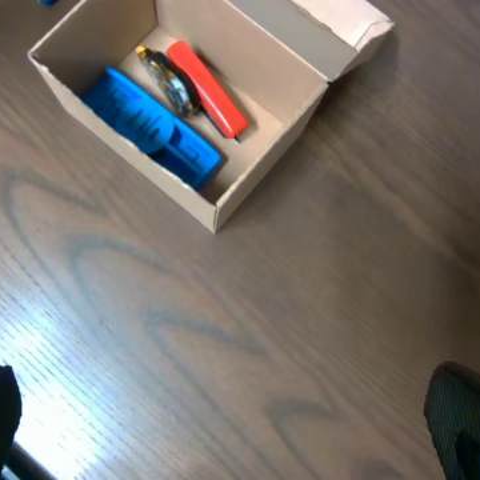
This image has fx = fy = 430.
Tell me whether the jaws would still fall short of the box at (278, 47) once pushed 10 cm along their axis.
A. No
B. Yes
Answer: B. Yes
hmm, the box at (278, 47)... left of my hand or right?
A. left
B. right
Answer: B. right
